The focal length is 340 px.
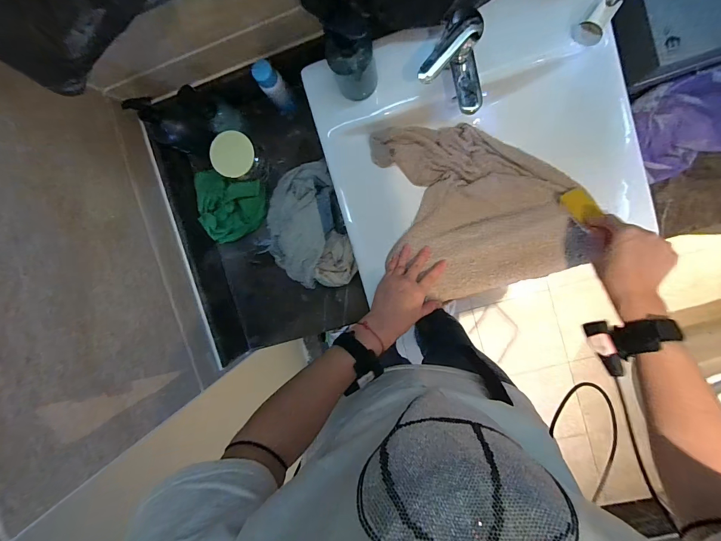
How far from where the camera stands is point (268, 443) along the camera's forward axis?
39.0 centimetres

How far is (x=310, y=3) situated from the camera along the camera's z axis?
41.2 centimetres

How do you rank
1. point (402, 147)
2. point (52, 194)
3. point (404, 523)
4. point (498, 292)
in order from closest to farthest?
point (404, 523), point (52, 194), point (402, 147), point (498, 292)

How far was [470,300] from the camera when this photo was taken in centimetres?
140.6

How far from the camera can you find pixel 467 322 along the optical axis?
1423 millimetres

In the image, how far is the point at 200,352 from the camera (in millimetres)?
626

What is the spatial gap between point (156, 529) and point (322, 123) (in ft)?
1.827

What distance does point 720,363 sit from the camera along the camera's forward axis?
1236 millimetres

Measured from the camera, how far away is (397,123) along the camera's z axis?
0.602m

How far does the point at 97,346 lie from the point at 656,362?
0.663 meters

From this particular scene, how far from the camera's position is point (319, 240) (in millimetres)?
650

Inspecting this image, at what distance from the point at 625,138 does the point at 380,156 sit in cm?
38.7

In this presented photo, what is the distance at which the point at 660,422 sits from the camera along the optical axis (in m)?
0.370

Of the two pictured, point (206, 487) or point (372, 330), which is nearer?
point (206, 487)

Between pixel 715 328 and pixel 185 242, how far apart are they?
190.3 cm

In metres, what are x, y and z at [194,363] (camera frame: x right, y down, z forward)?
(-0.289, 0.163, 0.600)

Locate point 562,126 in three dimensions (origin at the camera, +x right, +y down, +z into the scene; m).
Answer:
(0.356, -0.254, 0.605)

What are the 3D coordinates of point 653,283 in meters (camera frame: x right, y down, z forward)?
(0.357, 0.016, 0.419)

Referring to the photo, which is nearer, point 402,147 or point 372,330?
point 372,330

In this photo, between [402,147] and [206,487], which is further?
[402,147]

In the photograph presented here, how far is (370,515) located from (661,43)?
71.6cm

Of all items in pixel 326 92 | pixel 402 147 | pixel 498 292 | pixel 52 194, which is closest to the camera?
pixel 52 194

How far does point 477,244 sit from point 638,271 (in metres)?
0.224
